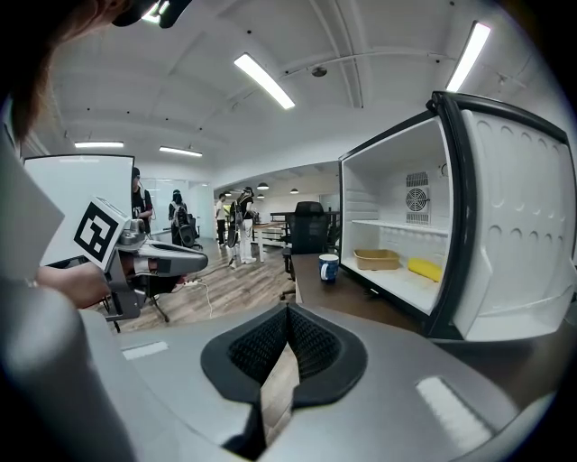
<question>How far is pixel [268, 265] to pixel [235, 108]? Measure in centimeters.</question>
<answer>It's about 354 centimeters.</answer>
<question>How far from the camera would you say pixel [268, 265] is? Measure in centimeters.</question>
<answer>Approximately 257 centimeters.</answer>
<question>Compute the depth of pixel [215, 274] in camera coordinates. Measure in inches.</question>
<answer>About 84 inches.</answer>
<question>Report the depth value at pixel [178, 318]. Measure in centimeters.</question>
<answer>I'd say 106 centimeters.</answer>
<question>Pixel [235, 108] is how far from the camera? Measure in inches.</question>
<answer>Approximately 93 inches.</answer>
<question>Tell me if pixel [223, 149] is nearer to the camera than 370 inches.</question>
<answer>Yes.</answer>
